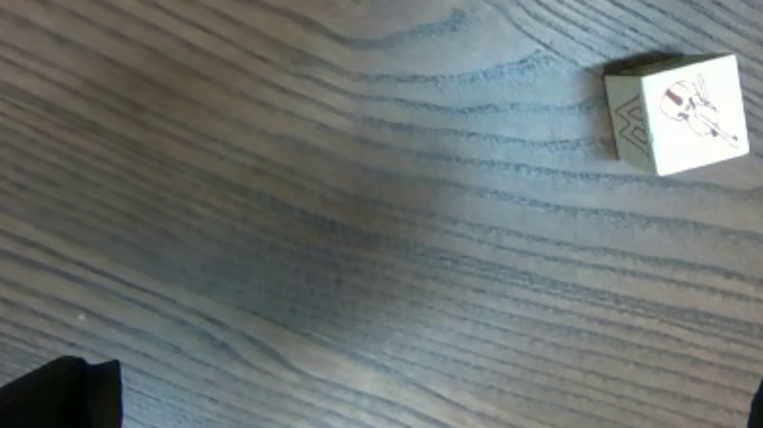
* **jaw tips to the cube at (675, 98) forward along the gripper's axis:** 0.11 metres
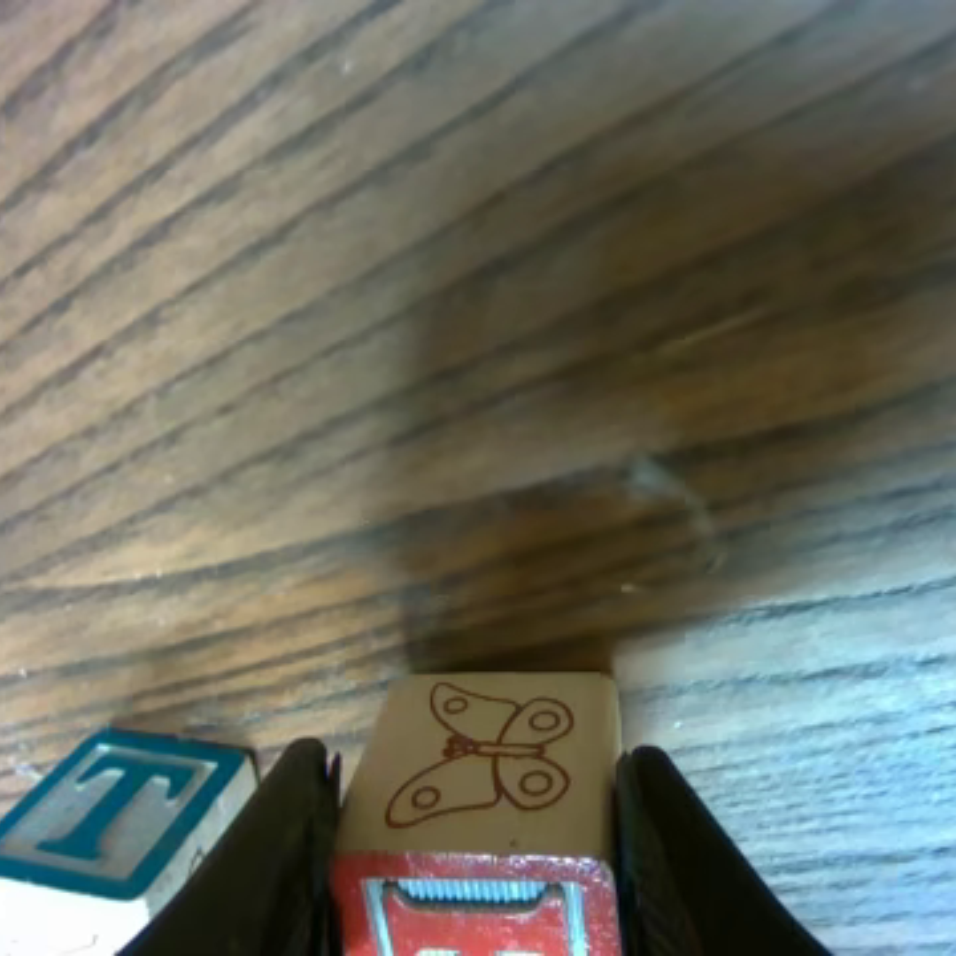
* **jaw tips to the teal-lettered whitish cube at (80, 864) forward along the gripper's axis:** 0.01 metres
